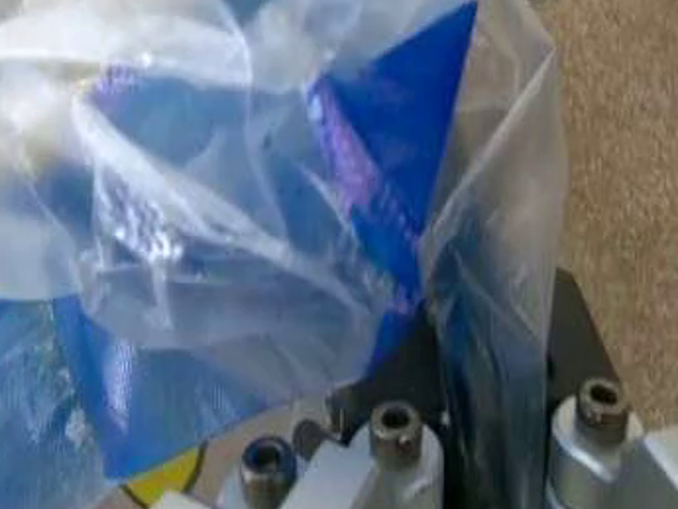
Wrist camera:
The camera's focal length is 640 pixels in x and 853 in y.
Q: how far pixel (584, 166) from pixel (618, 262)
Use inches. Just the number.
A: 2.1
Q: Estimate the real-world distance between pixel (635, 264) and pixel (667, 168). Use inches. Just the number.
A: 1.9
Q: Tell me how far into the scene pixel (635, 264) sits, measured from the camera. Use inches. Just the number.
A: 14.7
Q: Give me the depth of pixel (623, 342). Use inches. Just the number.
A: 14.5
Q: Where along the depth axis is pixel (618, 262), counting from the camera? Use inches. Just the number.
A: 15.0
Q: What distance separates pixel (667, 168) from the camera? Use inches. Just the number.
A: 14.7
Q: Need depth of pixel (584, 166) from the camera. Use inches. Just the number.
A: 15.9
